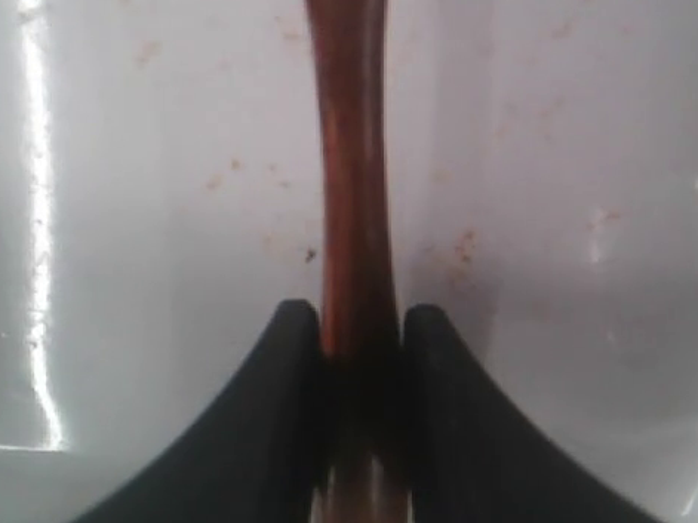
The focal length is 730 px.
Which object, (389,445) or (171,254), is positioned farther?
(171,254)

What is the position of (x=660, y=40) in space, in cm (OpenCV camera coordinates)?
(5.4, -3.8, 12.4)

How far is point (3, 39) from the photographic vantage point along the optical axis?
0.125 metres

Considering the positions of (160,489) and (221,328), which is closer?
(160,489)

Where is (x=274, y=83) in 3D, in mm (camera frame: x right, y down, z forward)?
(-13, -31, 127)

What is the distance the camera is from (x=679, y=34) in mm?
123

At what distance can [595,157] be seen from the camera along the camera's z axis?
0.435 feet

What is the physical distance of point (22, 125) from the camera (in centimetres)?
13.1

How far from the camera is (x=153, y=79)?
12.7 centimetres

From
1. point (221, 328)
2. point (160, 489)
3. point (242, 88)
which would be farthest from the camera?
point (221, 328)

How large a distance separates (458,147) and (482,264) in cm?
2.4

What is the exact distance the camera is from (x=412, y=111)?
129 mm

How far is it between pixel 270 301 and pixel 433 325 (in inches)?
1.77

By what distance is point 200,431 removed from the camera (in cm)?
8.3

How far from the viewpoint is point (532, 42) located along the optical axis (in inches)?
4.88

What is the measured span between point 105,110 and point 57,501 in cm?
8.9

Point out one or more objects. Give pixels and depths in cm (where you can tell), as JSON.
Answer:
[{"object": "white tray", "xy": [110, 171], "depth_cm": 13.4}, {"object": "dark wooden spoon", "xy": [353, 95]}]

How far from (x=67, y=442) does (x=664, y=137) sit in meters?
0.134
